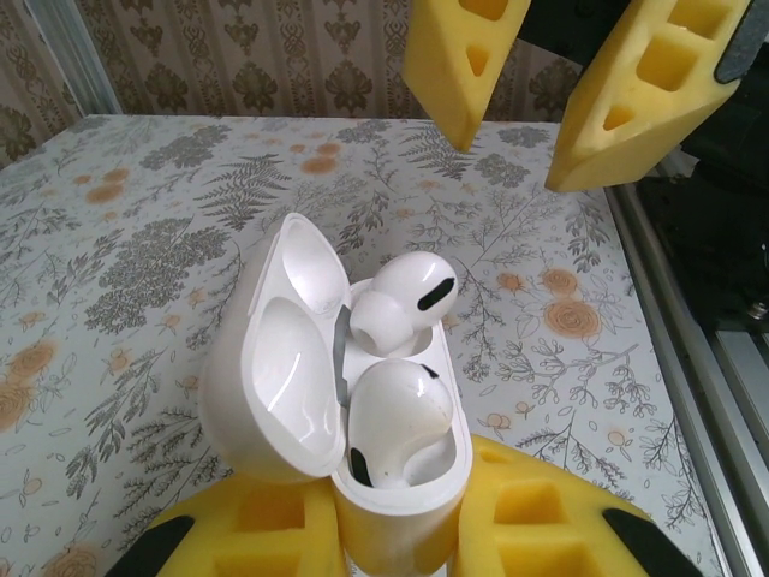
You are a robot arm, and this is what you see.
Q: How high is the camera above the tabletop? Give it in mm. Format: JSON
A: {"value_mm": 253}
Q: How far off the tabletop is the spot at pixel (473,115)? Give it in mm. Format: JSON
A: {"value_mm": 212}
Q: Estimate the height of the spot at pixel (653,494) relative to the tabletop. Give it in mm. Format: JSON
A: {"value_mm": 0}
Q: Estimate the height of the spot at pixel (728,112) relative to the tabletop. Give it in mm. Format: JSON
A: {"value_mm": 123}
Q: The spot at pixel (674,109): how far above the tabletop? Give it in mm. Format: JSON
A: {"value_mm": 212}
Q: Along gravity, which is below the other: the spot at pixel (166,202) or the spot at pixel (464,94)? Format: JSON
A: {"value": "spot at pixel (166,202)"}
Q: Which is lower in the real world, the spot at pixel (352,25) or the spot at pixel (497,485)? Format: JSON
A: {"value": "spot at pixel (352,25)"}
